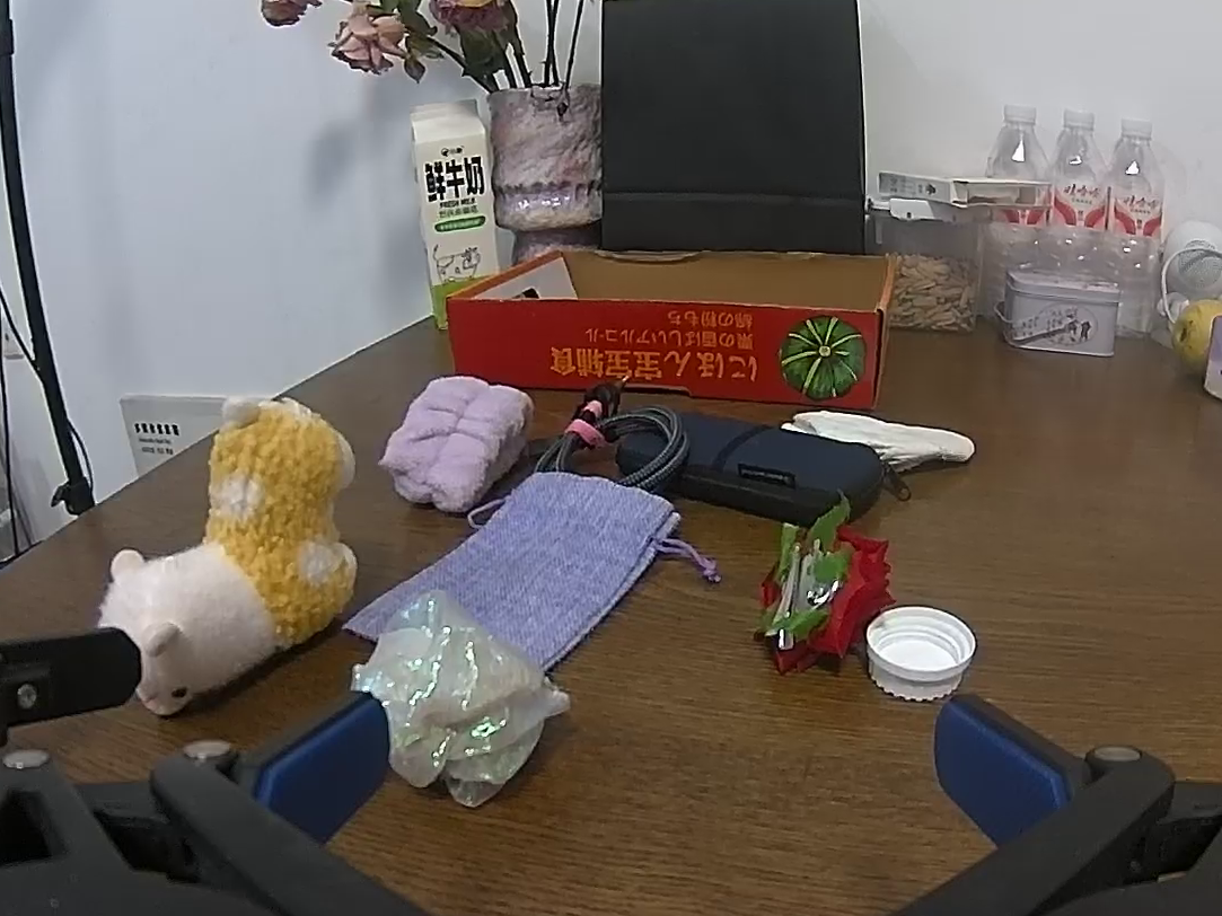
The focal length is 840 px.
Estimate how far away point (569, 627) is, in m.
0.335
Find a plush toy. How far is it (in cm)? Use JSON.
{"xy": [270, 577], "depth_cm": 30.7}
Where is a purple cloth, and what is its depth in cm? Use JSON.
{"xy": [458, 434], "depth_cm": 44.3}
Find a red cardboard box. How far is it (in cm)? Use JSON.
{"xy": [747, 327], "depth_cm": 56.0}
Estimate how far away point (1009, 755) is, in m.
0.104
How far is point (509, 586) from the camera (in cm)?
36.6
